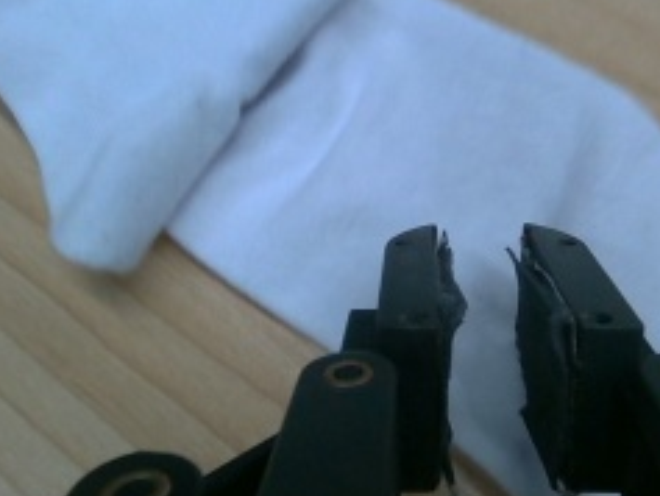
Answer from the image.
Q1. Give me the range from the camera to the surface at (586, 93).
A1. 133 millimetres

Q2. Looking from the camera, how much further away is the surface at (40, 43) than the surface at (282, 452)?
A2. 98 millimetres

Q3. Distance of the surface at (107, 124) from camera < 200 millimetres? Answer yes or no.
A3. Yes

Q4. Depth reading at the sock at (438, 146)?
A4. 135 millimetres

Q5. Estimate how far from the lens the surface at (474, 149) is.
A5. 133 millimetres

